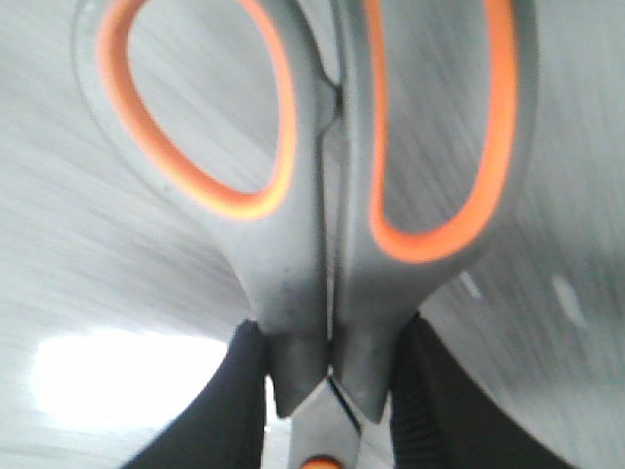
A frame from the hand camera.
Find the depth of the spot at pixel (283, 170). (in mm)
92 mm
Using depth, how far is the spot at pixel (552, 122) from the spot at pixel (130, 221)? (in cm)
12.3 cm
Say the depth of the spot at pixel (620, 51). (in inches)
6.1 in
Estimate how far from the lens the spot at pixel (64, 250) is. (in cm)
17.2 cm
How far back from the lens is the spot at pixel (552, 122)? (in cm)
15.8 cm
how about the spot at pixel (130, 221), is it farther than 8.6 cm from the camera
yes
